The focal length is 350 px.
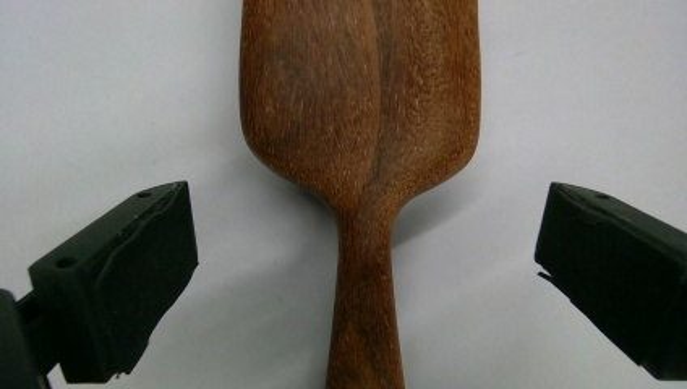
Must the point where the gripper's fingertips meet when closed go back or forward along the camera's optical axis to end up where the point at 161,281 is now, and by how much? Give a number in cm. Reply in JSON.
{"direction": "back", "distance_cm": 3.7}

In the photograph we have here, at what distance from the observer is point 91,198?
0.13m

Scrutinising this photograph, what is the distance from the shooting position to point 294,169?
0.11 m

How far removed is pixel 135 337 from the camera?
67 millimetres

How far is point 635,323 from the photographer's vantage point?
0.06 meters

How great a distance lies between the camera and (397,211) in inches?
4.45

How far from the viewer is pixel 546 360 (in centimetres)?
13.8

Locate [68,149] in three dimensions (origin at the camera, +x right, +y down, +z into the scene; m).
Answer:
(-0.104, -0.017, 0.133)

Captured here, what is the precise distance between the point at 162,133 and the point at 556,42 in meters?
0.19

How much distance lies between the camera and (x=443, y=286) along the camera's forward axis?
13.9cm

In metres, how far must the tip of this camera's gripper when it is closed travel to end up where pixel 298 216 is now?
0.04

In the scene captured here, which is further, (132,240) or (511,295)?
(511,295)

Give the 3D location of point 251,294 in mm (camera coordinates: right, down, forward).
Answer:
(-34, 37, 129)

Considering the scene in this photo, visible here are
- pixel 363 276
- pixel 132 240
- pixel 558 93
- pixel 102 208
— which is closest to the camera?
pixel 132 240

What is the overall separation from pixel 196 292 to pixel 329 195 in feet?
0.21

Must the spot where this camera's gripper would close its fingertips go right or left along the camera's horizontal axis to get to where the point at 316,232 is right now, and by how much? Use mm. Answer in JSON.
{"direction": "left", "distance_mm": 20}

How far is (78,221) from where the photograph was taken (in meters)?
0.13

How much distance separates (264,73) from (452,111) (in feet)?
0.20

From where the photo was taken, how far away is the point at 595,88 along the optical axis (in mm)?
172

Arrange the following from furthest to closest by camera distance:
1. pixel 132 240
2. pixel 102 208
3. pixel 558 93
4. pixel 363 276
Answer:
pixel 558 93 > pixel 102 208 > pixel 363 276 > pixel 132 240

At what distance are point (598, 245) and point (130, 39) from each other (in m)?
0.18

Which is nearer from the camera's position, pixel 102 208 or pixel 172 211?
pixel 172 211

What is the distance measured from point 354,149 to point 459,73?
0.148 ft

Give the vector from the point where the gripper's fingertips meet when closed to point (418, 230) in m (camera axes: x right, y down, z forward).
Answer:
(0.021, 0.013, 0.032)

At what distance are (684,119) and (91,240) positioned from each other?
247mm

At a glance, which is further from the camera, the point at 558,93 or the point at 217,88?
the point at 558,93

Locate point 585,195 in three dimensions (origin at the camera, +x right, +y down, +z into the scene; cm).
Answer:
(5.4, 0.0, 7.8)
